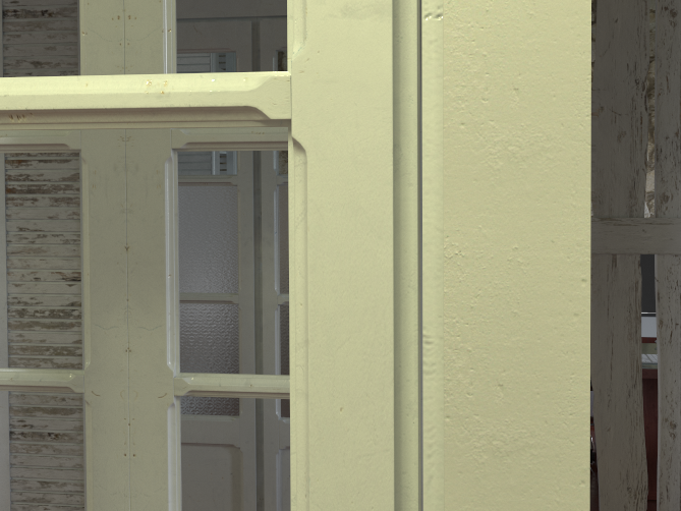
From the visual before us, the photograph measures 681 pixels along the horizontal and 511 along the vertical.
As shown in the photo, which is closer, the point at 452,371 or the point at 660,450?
the point at 452,371

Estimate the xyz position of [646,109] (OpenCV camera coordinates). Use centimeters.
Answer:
(100, -48, 295)

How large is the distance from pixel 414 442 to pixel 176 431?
3.24ft

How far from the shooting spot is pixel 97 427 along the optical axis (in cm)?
162

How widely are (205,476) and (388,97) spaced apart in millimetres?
2752

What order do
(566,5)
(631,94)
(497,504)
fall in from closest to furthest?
(566,5) → (497,504) → (631,94)

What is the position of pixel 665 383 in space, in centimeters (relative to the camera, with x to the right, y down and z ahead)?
(106, 42, 302)

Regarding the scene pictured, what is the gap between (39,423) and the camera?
326cm

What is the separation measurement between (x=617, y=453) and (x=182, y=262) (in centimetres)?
160

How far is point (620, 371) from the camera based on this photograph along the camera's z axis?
9.96ft

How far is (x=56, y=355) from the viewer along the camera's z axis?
10.6 ft

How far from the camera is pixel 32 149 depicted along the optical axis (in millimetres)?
1599

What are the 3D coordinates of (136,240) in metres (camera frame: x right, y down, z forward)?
(-0.36, -0.03, 1.58)

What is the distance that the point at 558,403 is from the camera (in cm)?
64

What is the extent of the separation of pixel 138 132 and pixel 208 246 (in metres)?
1.58

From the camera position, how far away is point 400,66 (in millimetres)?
689

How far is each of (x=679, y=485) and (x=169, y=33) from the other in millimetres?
2352

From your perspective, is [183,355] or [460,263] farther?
[183,355]

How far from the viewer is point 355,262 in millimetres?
683

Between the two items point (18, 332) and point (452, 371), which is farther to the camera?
point (18, 332)

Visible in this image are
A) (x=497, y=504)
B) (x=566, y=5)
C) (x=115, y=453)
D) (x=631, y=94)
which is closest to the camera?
(x=566, y=5)

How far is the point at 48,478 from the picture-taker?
10.8 ft

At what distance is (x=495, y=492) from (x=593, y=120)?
8.21 feet
